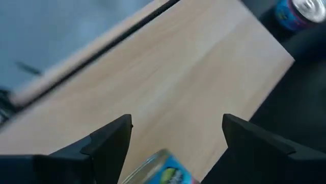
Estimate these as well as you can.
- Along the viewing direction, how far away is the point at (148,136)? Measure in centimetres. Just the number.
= 19.2
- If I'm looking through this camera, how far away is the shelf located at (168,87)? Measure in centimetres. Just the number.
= 21.1
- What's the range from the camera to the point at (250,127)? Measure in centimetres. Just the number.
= 8.2
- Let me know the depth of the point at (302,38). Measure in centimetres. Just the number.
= 33.3
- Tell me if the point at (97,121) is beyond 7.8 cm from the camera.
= yes
